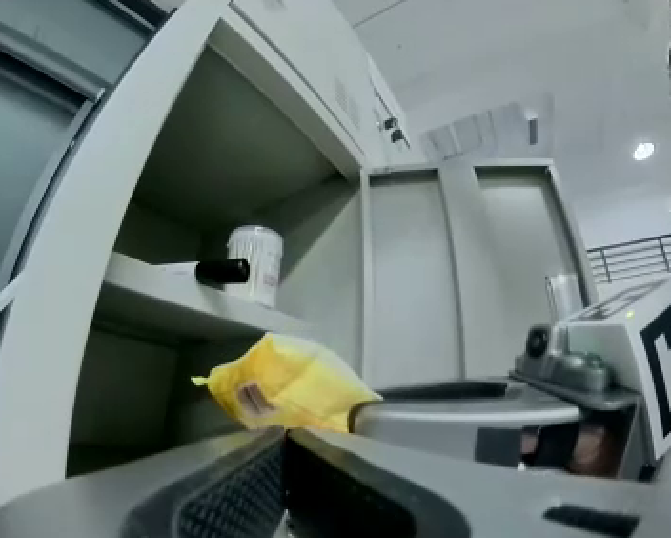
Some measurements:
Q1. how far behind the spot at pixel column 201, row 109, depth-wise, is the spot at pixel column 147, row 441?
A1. 10.1 cm.

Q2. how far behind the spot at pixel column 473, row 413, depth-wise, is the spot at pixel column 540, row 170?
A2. 22.6 cm.

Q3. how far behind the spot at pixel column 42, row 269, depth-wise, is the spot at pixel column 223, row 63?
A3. 17.5 cm.

